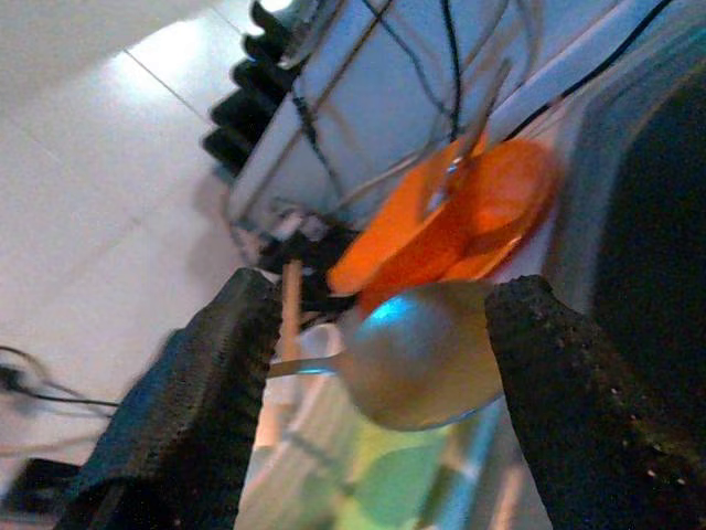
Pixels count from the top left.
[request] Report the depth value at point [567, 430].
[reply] 7.0cm
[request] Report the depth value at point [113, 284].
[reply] 73.8cm
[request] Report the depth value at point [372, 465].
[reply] 24.5cm
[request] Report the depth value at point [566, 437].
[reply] 7.0cm
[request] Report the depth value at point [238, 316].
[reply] 8.0cm
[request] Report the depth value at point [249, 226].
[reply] 87.0cm
